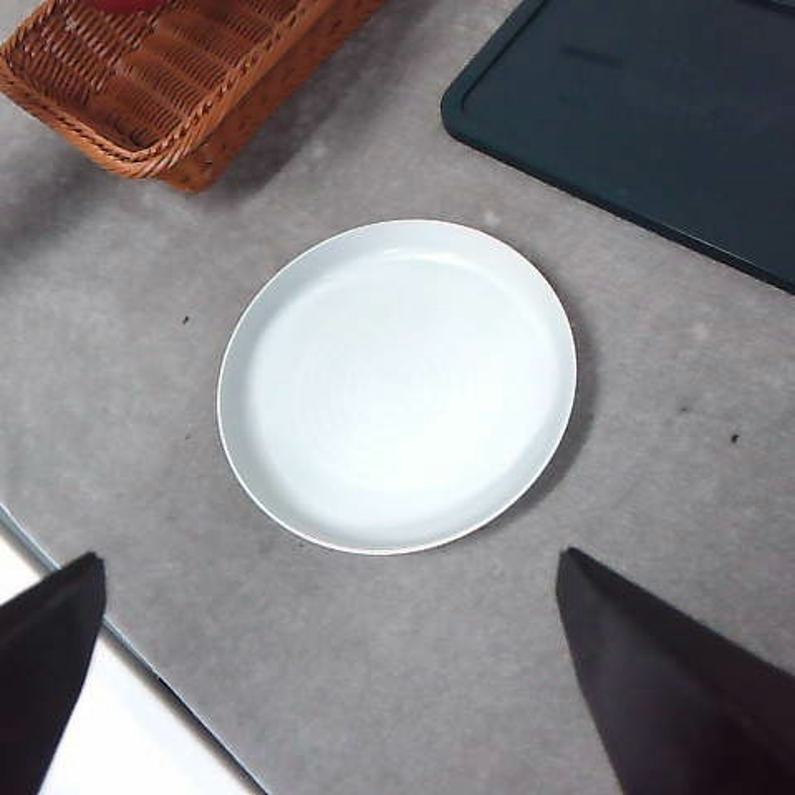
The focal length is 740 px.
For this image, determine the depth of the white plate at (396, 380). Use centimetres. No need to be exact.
around 39 cm
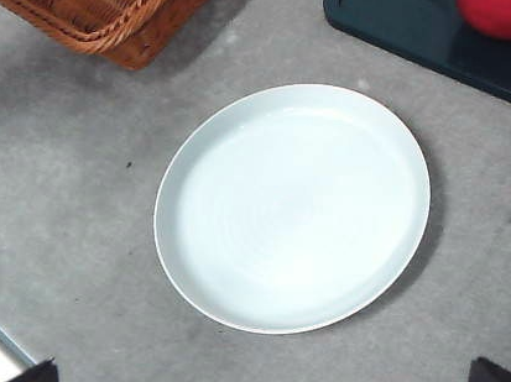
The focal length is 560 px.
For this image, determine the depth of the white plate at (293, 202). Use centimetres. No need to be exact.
around 38 cm
